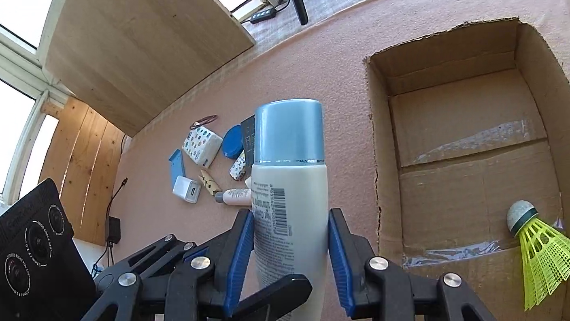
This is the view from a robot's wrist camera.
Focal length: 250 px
The width of the light-blue cap seen at <289, 133> is 0.031 m.
Between the wooden board seen at <134, 24> and the open cardboard box seen at <381, 154>, the lens is nearest to the open cardboard box.
